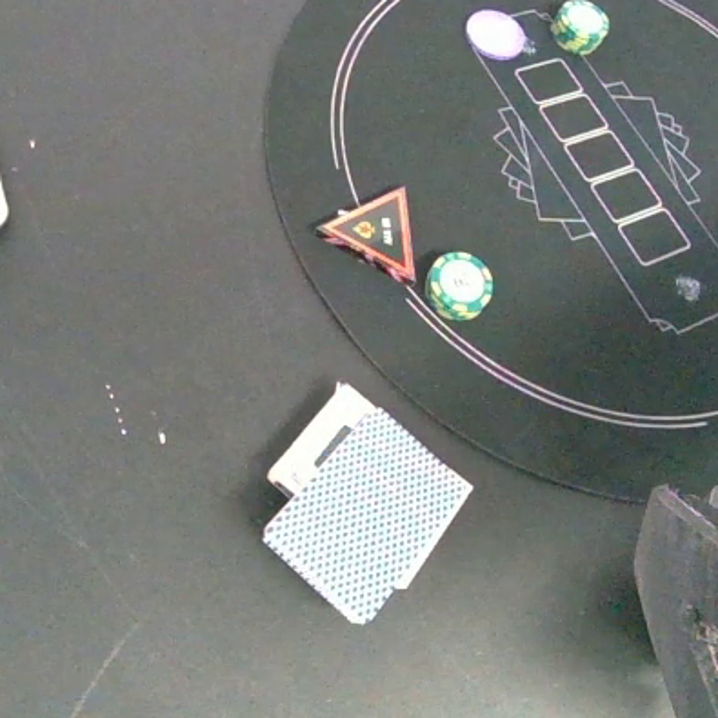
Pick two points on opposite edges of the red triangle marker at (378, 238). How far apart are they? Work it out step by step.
Actual span ≈ 4.7 cm
Opposite edges: (335, 243), (409, 235)
Span in the image = √((409 − 335)² + (243 − 235)²) = 74 px
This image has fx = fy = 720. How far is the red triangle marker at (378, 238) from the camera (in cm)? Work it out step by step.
Distance from the camera = focal length × actual span / span in the image = 720 × 4.7 / 74 = 45.7 cm
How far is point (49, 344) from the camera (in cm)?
39.7
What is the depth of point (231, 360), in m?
0.409
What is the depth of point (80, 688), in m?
0.330
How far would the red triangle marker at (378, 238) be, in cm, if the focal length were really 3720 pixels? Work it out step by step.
Distance from the camera = focal length × actual span / span in the image = 3720 × 4.7 / 74 = 236.3 cm
